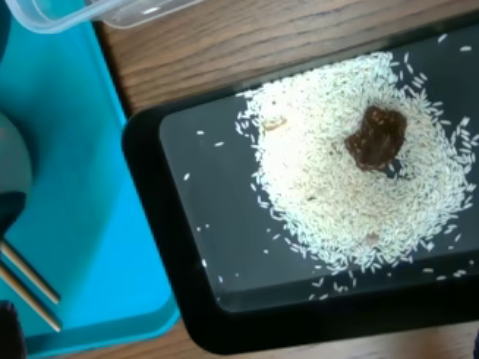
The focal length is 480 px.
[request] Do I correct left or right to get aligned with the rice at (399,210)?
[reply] Right.
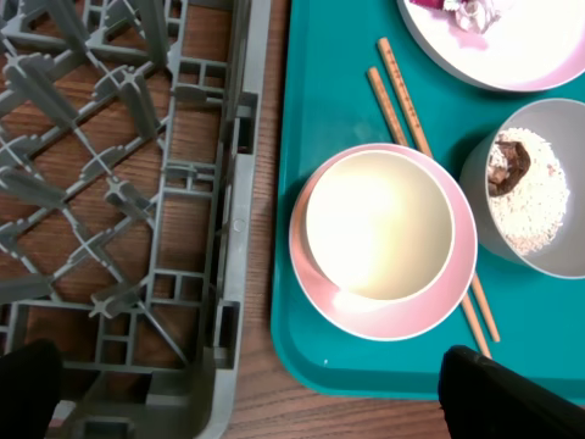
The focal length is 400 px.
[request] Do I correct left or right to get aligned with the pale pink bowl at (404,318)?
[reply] Right.
